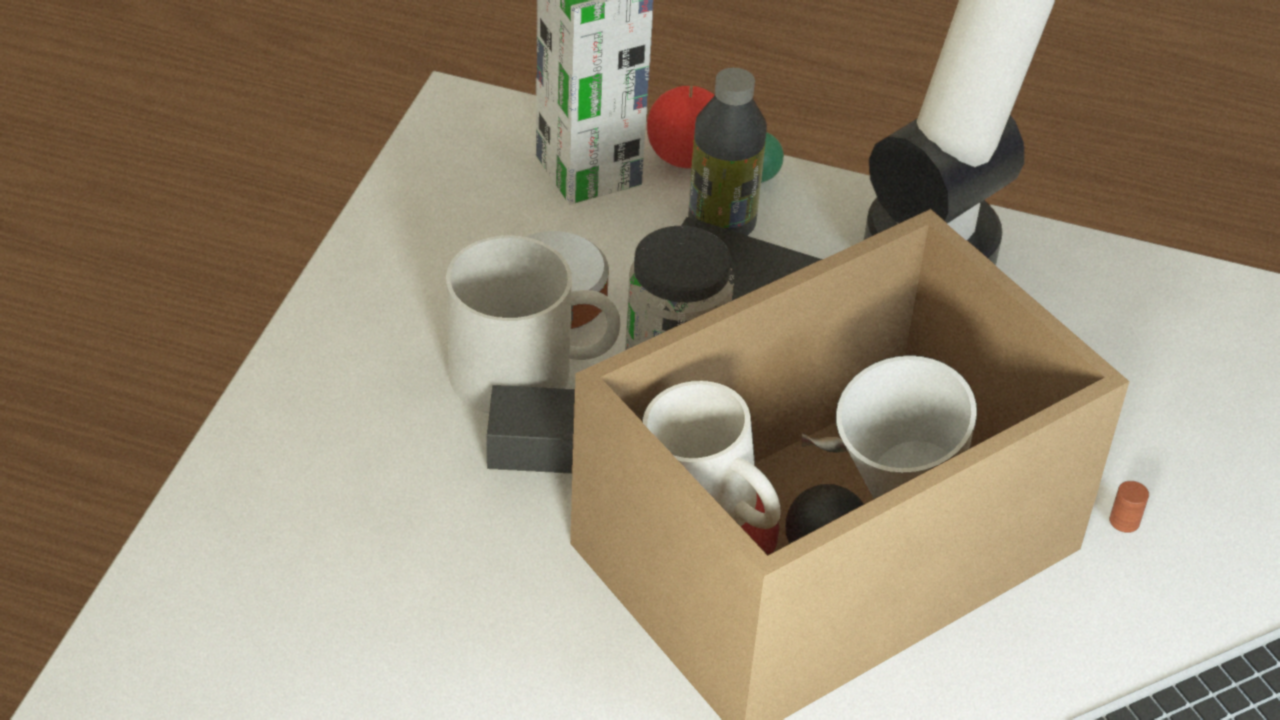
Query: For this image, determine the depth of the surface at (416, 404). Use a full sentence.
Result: Looking through the camera, the surface at (416, 404) is about 1.61 m away.
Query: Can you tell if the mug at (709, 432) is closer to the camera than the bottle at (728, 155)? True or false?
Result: True
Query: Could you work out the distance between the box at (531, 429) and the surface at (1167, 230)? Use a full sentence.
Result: The box at (531, 429) and the surface at (1167, 230) sit about 1.47 m from each other.
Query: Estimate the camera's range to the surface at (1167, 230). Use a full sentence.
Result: The surface at (1167, 230) lies at roughly 2.79 m from the camera.
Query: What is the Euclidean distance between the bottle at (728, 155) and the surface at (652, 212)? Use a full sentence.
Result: distance from the bottle at (728, 155) to the surface at (652, 212) is roughly 0.11 m
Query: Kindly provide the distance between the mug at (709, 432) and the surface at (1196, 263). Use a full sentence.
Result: The distance from the mug at (709, 432) to the surface at (1196, 263) is 0.52 m.
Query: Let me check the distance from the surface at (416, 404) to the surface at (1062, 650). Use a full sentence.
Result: Taking depth into account, the surface at (416, 404) and the surface at (1062, 650) are 0.50 m apart.
